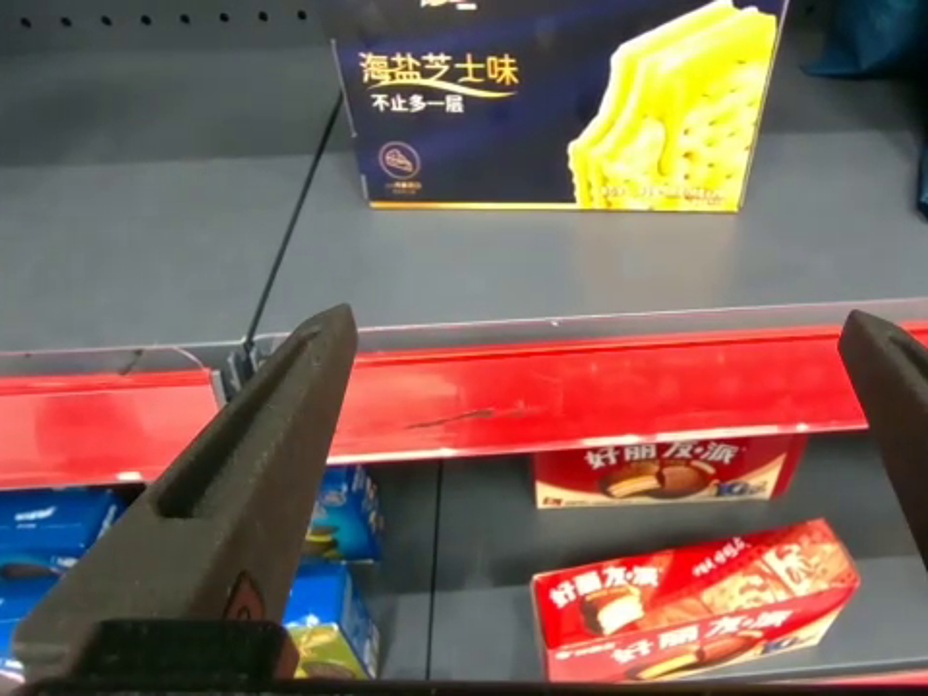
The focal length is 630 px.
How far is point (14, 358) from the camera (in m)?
0.21
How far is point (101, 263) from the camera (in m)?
0.25
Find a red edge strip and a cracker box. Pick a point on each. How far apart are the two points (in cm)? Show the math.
Red edge strip: at (580, 395), depth ≈ 22.3 cm
Cracker box: at (559, 97), depth ≈ 23.1 cm
Offset in the image plane ≈ 10.9 cm
Depth offset = 23.1 − 22.3 = 0.8 cm
Total distance = √(offset in the image plane² + depth offset²) = √(10.9² + 0.8²) = 10.9 cm
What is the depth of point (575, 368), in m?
0.22
